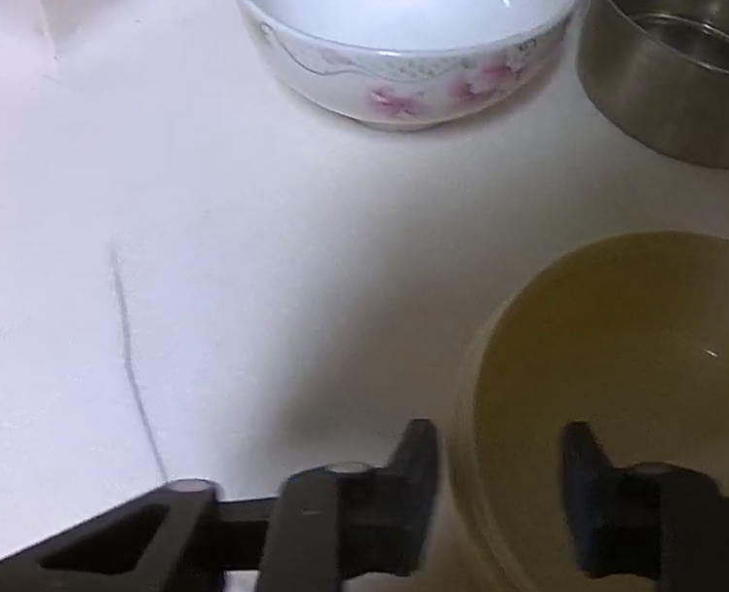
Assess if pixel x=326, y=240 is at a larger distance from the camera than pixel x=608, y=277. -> Yes
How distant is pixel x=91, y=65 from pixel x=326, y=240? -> 15.1 cm or so.
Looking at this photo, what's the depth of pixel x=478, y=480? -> Approximately 14.1 cm.
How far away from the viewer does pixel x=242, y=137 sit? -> The depth is 27.1 cm.
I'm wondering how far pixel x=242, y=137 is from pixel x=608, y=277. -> They're about 15.3 cm apart.
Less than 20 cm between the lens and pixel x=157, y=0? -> No
